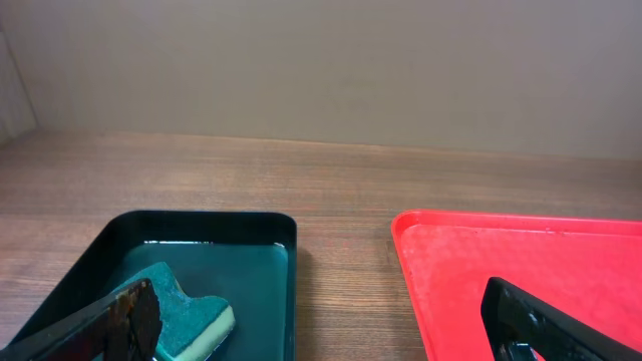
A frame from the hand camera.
<question>From the fingertips, how far forward (along the gripper axis) is the green sponge @ [197, 319]? Answer in cm. Digits only.</question>
<answer>9.7</answer>
<question>Along the tool's pointing axis, how far past the tip is the red tray @ [569, 259]? Answer in cm. Digits only.</question>
<answer>22.2</answer>
<question>Looking at the image, how far left or right of the fingertips is the green sponge @ [197, 319]? Answer in cm. Digits only. Count right as positive.</question>
<answer>-9.1</answer>
<question>Could you work out how far sideways the hand must move to line up with the red tray @ [569, 259]? Answer in cm. Digits only. Use signs: + is right.</question>
<answer>+28.4</answer>
<question>I want to point straight at the green sponge @ [197, 319]. In my camera view, up or down?</question>
<answer>down</answer>
